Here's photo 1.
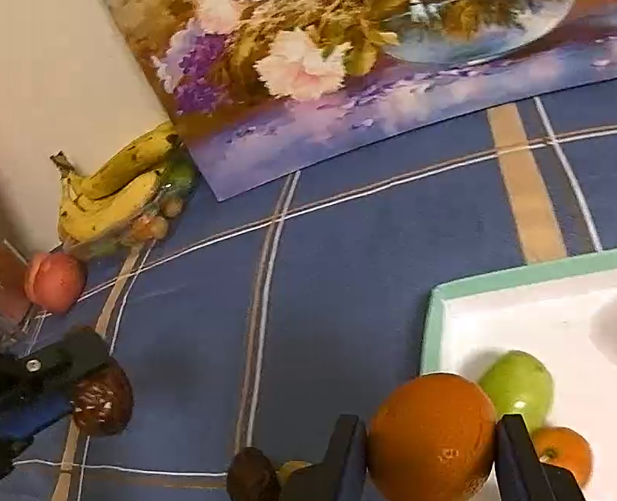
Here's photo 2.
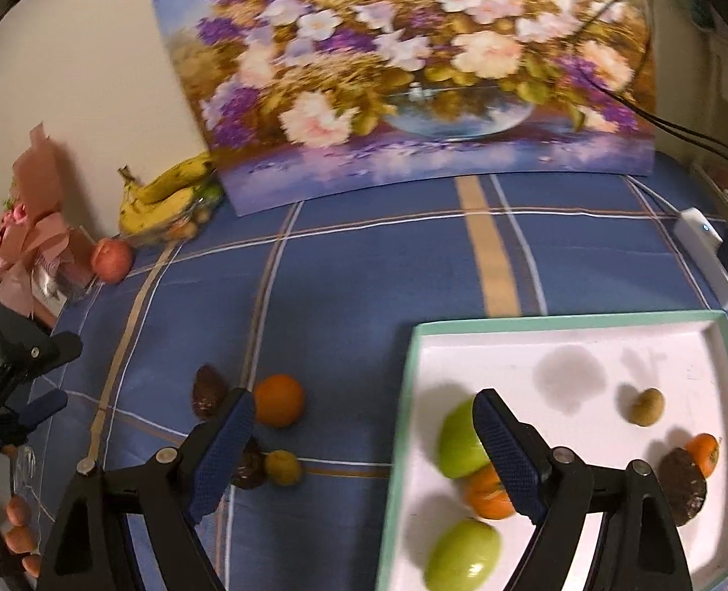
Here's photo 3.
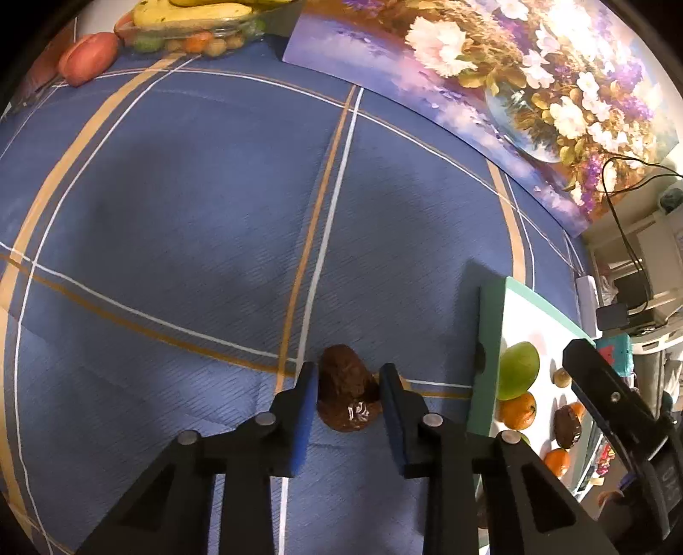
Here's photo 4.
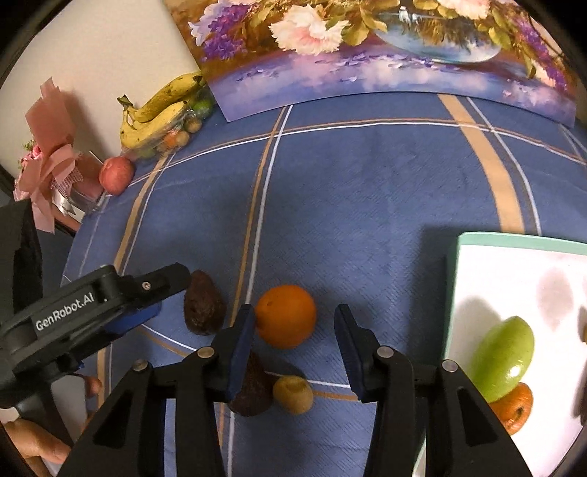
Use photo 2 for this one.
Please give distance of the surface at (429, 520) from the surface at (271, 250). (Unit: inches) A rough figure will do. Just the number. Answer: 12
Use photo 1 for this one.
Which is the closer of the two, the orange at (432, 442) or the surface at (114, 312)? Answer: orange at (432, 442)
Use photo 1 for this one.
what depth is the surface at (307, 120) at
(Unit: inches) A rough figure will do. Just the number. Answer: 17
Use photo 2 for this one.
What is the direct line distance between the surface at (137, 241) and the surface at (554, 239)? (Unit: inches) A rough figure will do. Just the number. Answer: 23
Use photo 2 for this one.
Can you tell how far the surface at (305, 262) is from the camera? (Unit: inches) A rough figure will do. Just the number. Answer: 12
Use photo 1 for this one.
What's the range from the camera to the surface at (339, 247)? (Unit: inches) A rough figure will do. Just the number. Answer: 14
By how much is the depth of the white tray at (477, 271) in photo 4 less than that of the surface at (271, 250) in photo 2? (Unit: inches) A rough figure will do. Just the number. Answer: 9
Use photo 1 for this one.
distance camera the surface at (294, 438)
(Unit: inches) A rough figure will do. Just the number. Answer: 11
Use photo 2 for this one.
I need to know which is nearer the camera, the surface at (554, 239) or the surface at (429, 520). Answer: surface at (429, 520)
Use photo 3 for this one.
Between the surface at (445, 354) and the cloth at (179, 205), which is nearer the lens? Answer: cloth at (179, 205)
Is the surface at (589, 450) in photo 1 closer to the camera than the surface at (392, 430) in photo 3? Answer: No.
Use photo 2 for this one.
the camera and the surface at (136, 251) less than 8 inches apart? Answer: No.
